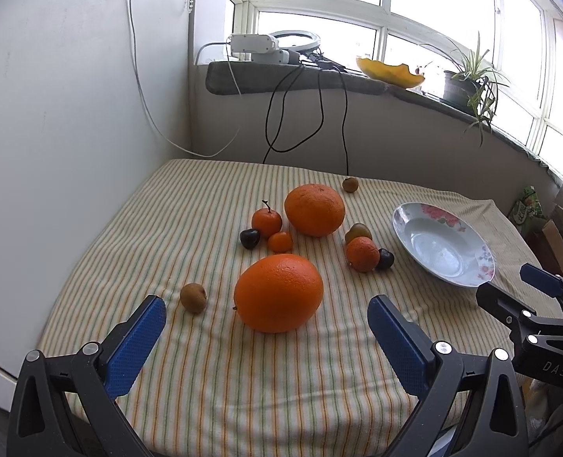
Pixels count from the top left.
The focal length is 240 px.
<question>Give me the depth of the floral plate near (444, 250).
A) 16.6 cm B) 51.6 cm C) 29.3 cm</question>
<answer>C</answer>
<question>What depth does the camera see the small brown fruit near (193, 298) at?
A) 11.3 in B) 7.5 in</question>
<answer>B</answer>
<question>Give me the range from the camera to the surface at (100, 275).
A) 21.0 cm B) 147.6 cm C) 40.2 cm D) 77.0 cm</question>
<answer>A</answer>
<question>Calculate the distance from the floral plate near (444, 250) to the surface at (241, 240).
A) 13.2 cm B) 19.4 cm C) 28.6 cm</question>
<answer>C</answer>
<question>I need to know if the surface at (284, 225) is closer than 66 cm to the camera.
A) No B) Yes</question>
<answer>B</answer>
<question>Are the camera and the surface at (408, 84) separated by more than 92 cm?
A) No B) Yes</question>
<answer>A</answer>
